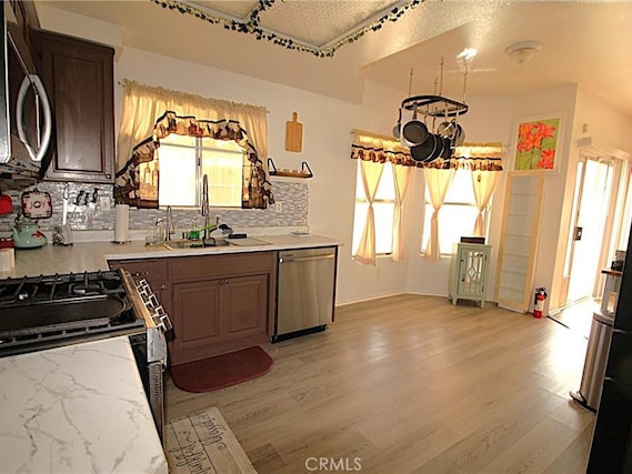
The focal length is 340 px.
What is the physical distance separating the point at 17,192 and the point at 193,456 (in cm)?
214

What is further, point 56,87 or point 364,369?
point 364,369

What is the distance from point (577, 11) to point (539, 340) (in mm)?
2822

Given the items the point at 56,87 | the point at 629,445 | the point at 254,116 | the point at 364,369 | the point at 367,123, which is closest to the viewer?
the point at 629,445

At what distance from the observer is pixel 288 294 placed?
304cm

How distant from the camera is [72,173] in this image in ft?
7.35

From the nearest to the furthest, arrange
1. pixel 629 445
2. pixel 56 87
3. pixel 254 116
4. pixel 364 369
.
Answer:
pixel 629 445
pixel 56 87
pixel 364 369
pixel 254 116

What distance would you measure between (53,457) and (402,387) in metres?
2.34

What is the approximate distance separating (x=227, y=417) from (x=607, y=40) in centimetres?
406

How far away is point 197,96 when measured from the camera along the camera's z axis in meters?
2.92

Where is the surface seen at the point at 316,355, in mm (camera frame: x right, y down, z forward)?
(-3, 1016, 2879)

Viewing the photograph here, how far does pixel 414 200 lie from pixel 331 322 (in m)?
2.24

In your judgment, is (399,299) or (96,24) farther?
(399,299)

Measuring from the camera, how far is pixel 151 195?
2.80 meters

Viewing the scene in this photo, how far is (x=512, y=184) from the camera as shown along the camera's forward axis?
14.5 feet

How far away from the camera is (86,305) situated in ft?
4.13

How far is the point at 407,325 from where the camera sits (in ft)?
11.9

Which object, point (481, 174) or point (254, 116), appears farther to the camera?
point (481, 174)

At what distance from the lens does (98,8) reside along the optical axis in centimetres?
215

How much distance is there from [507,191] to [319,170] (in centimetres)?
252

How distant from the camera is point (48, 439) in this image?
1.72ft

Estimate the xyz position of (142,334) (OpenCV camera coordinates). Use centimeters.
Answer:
(-55, 31, 105)

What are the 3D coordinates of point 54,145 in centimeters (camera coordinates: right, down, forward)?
(-173, -60, 217)
